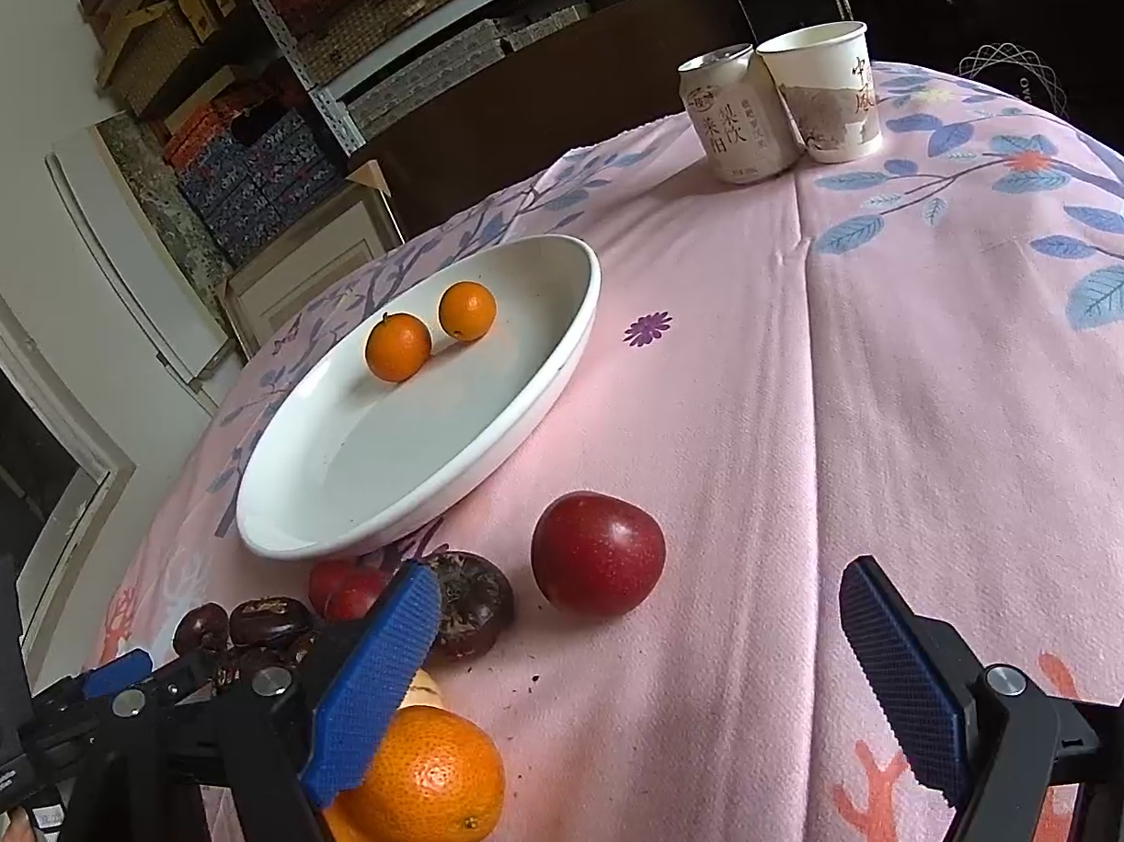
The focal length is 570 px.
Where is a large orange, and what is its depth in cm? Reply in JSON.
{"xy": [431, 796], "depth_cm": 11.2}
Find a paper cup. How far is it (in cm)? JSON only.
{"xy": [820, 65], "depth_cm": 27.7}
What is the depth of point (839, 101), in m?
0.294
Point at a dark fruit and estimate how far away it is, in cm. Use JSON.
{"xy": [594, 547], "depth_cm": 15.6}
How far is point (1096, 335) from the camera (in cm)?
15.0
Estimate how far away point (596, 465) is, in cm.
22.7
